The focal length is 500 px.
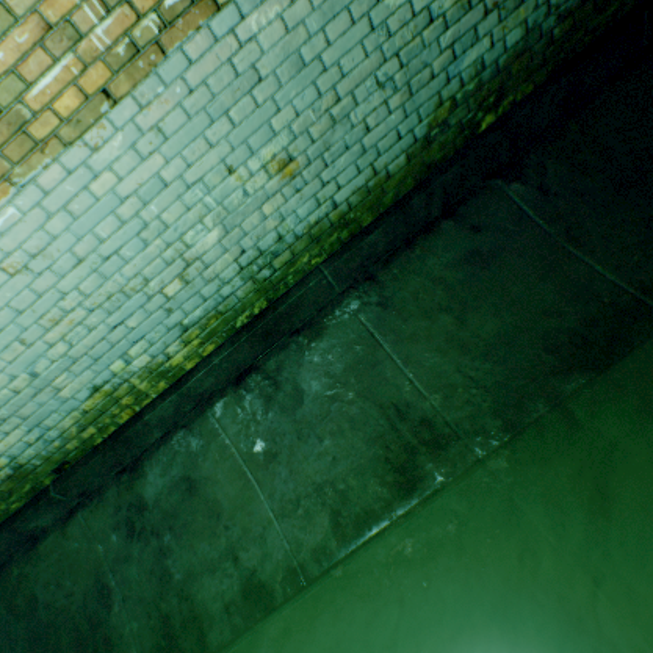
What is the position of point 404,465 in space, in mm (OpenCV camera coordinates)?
(453, 839, 3025)

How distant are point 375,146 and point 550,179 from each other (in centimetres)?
120

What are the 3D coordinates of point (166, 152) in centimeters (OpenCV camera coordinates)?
(-83, -88, 253)

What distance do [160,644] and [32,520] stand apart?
1.33m

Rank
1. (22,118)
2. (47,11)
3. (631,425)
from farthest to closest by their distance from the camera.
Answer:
(631,425) > (22,118) > (47,11)

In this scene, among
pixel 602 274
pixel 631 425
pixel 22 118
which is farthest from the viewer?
pixel 602 274

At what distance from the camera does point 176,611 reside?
10.2 ft

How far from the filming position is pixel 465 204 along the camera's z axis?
3482 mm

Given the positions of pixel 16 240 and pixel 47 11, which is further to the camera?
pixel 16 240

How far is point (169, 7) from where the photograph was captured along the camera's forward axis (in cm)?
217

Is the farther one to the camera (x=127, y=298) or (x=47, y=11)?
(x=127, y=298)

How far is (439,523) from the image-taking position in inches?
114

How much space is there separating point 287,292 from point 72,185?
151 cm

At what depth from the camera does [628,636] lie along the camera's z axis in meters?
2.31

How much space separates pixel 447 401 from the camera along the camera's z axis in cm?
313

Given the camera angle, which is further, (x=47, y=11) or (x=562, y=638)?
(x=562, y=638)

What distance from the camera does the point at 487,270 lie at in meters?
3.37

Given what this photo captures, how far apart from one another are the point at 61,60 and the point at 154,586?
313 centimetres

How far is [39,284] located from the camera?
259cm

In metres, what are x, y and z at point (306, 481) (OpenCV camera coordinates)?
(-0.14, 1.01, 3.21)

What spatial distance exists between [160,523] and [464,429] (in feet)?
7.06

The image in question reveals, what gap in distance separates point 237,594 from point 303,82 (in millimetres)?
2994

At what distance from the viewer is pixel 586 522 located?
103 inches
